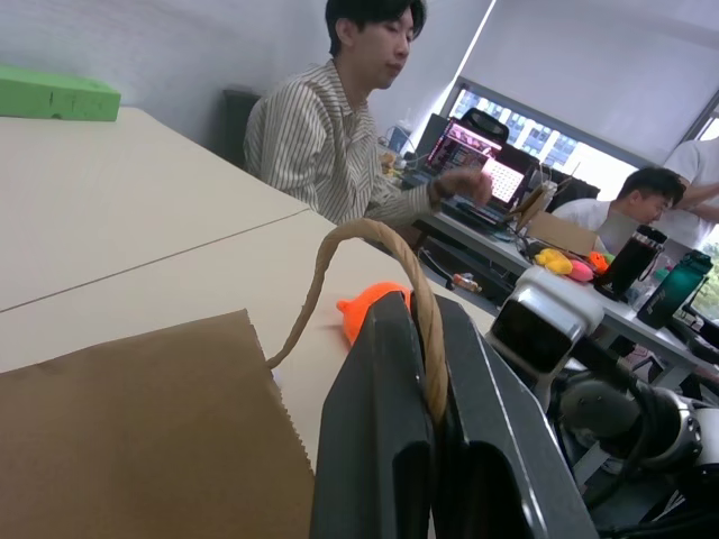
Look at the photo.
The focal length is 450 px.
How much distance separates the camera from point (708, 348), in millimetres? 1034 millimetres
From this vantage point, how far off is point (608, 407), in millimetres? 310 millimetres
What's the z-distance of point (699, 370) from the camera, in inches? 40.6 inches
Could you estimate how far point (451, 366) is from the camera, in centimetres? 6.6 centimetres
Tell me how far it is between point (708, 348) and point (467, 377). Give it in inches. 50.5 inches
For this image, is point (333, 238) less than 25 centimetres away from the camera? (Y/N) Y
